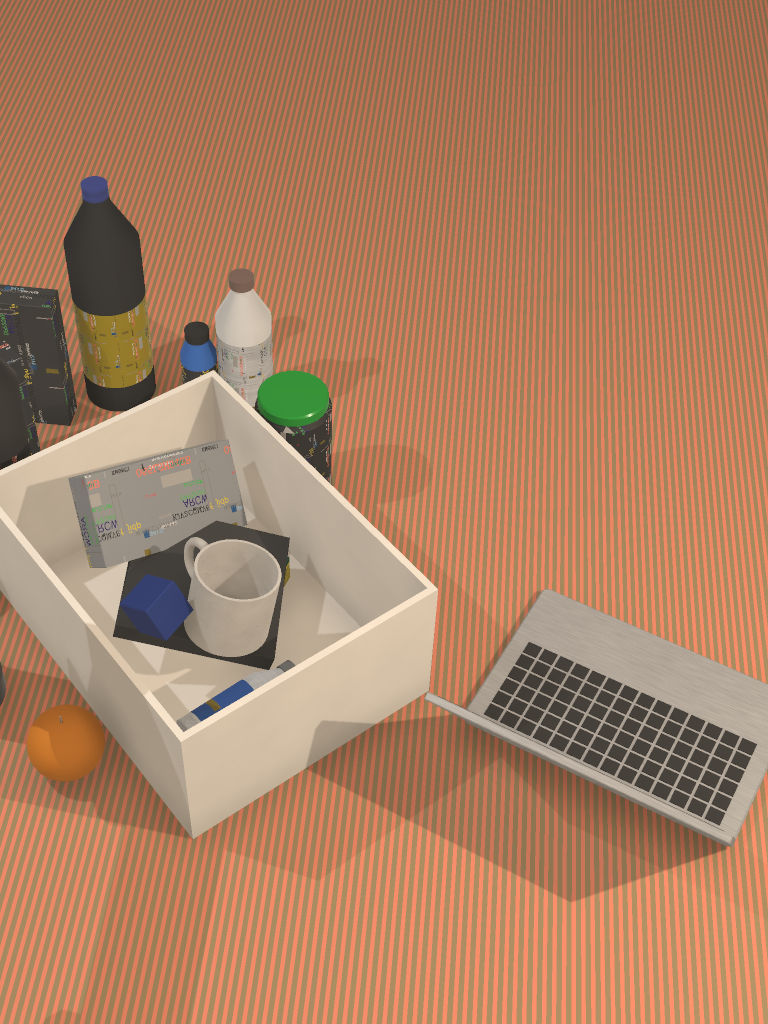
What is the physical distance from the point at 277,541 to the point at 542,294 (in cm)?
63.2

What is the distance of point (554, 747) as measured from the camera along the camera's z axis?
1517mm

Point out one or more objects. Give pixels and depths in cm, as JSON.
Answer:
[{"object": "box", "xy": [40, 349], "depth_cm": 174.2}, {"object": "mug", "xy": [234, 579], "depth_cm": 154.3}]

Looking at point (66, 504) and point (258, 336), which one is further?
point (258, 336)

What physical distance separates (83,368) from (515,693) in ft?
2.27

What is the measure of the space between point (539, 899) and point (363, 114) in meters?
1.38

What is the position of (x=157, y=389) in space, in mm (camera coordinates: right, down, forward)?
(-291, -157, 1883)

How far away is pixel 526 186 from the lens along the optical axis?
87.16 inches

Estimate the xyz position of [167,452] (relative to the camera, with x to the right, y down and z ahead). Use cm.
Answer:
(-24.8, -6.8, 168.4)

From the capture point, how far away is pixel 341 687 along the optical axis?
144.8 centimetres

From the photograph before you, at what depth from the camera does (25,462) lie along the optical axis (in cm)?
155.1

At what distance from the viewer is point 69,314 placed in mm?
1978

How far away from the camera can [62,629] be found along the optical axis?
1.49m

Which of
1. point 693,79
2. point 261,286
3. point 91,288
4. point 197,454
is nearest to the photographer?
point 197,454

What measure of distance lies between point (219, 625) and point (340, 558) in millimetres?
180

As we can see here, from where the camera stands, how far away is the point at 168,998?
133.4 centimetres

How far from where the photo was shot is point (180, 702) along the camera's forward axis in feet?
5.09

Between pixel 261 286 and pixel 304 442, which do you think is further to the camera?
pixel 261 286
